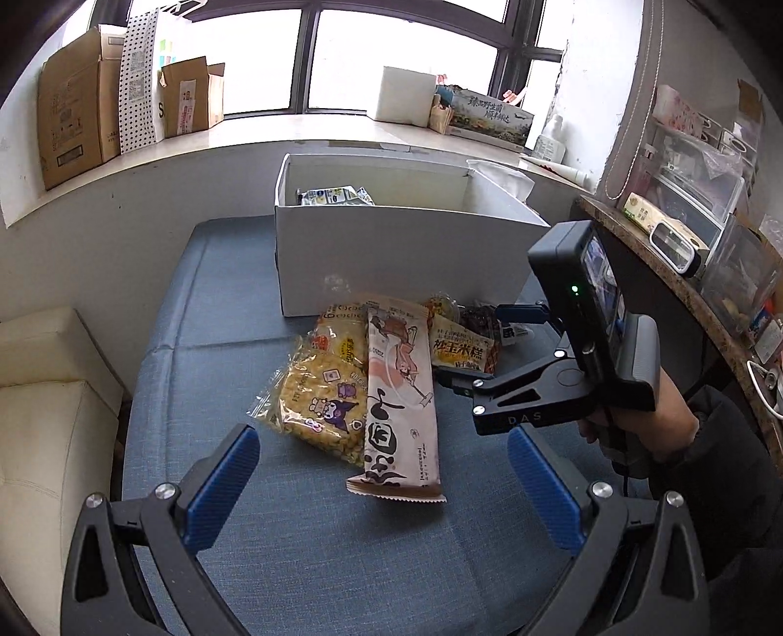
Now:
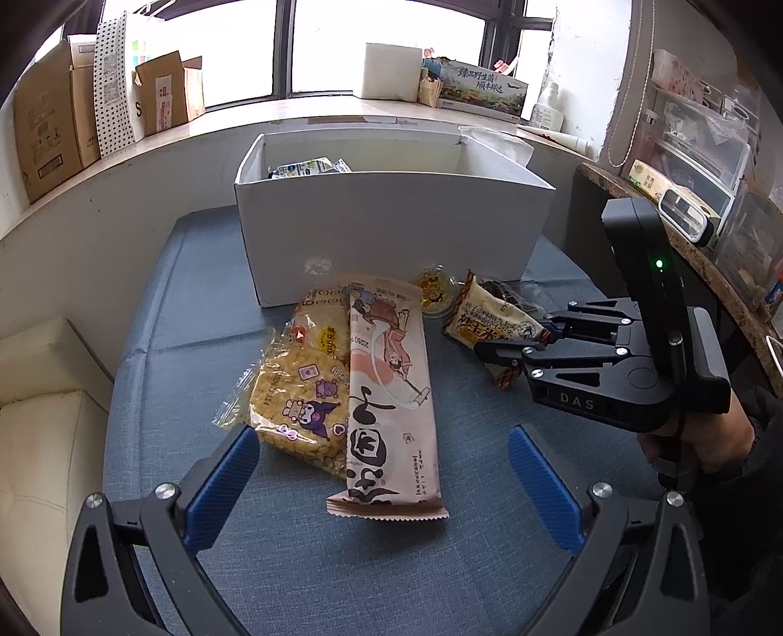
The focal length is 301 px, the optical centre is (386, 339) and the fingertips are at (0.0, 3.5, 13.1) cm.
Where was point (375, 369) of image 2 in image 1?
[388, 375]
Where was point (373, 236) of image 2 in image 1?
[388, 261]
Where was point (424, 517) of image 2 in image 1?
[425, 500]
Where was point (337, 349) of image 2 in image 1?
[356, 357]
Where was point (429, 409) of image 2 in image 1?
[432, 411]
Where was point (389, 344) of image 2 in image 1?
[400, 355]
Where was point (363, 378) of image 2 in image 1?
[379, 382]
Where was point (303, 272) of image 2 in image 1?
[323, 287]
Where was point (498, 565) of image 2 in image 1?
[488, 548]
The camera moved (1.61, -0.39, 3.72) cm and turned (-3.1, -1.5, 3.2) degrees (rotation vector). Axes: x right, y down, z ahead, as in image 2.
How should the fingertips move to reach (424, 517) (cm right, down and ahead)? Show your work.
In image 1: (425, 500)
Lens distortion: too large to triangulate
Depth by eye ≈ 14.5 cm
Right of the camera ≈ 2.1 cm
Down from the camera ≈ 9.9 cm
Offset = (right, down, depth) - fingertips = (2.1, 9.9, 14.5) - (0.0, 3.5, 13.1) = (2.1, 6.4, 1.4) cm
Between the fingers? no
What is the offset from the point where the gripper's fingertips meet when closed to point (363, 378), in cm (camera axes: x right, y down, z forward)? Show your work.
In image 1: (379, 382)
Lens distortion: small
Without the rotation = (379, 382) rotated by (3.1, 1.5, -3.2) degrees = (389, 366)
Disparity in x = 389 - 363 = 26 px
Pixels from centre = 389 - 386 = 3 px
Depth = (focal length * move right - pixels from centre * move ahead) / disparity = (301 * 1.61 - 3 * 3.72) / 26 = (484.61 - 11.16) / 26 = 473.45 / 26 = 18.2 cm
Right of the camera = (x - centre x) * depth / focal length = (363 - 386) * 18.2 / 301 = -1.4 cm
Down from the camera = (y - centre y) * depth / focal length = (378 - 339) * 18.2 / 301 = 2.4 cm
Offset = (right, down, depth) - fingertips = (-1.4, 2.4, 18.2) - (0.0, 3.5, 13.1) = (-1.4, -1.1, 5.1) cm
Between the fingers? no
